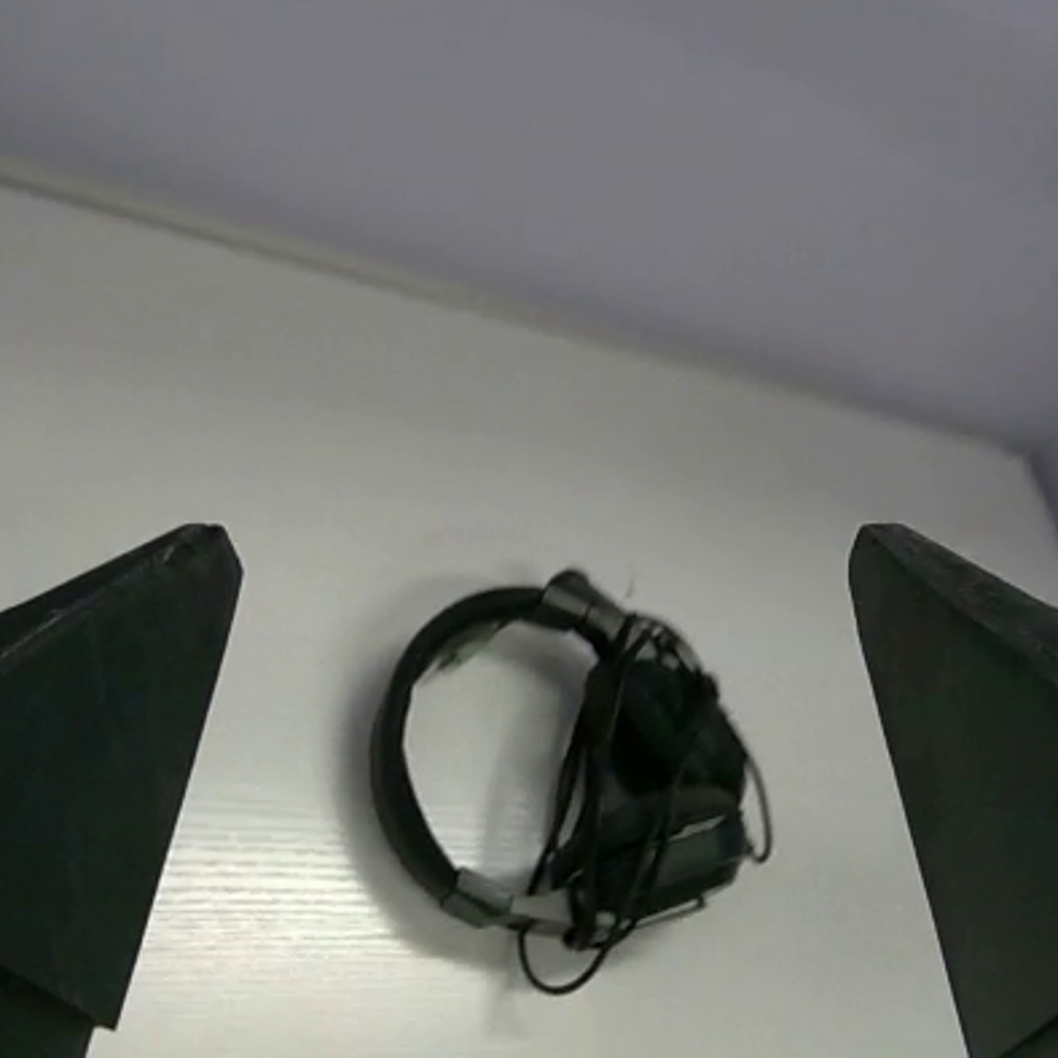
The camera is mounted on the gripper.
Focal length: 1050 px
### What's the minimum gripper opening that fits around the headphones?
About 6 inches, judging by the image.

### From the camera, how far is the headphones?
Roughly 19 inches.

